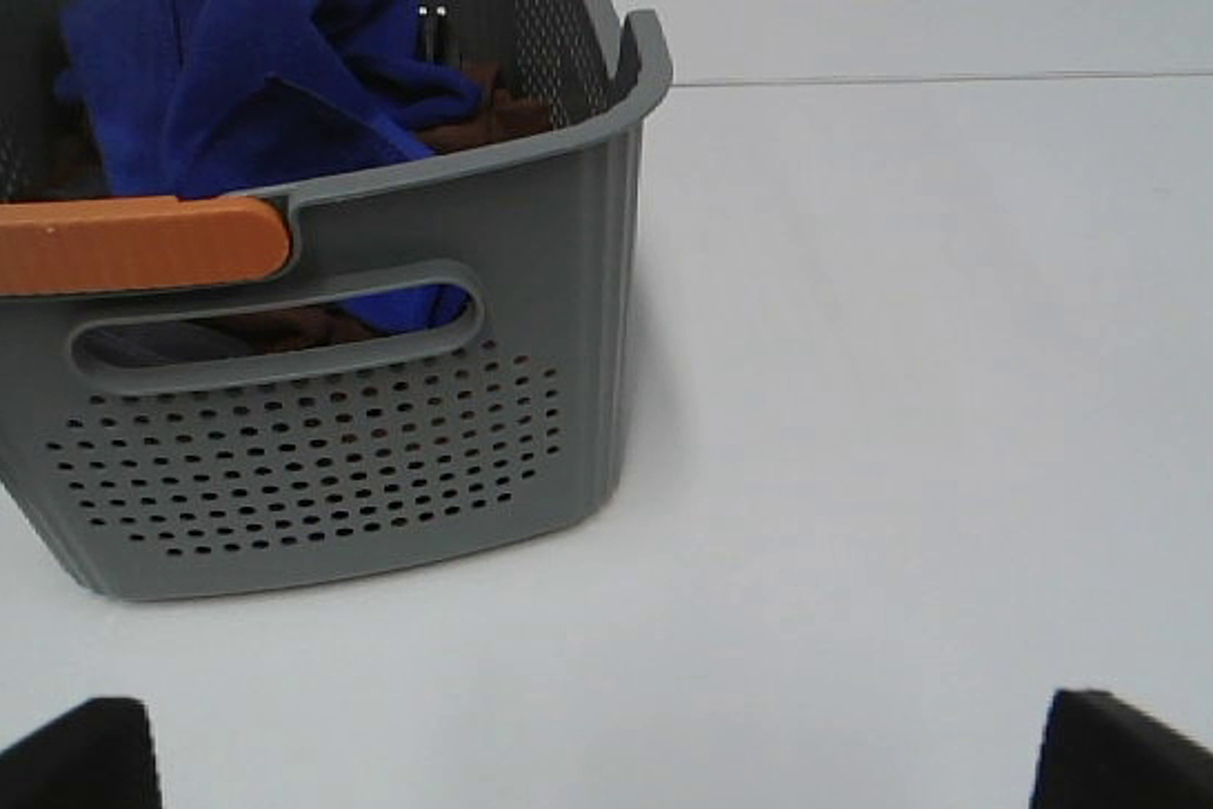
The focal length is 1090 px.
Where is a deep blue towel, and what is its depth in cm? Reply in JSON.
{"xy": [247, 90], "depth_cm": 47.6}
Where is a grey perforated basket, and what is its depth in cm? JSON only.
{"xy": [336, 445], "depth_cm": 37.5}
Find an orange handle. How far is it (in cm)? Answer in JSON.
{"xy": [92, 241], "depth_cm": 28.8}
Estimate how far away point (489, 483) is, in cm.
41.4
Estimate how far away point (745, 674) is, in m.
0.416
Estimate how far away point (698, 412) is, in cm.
50.8
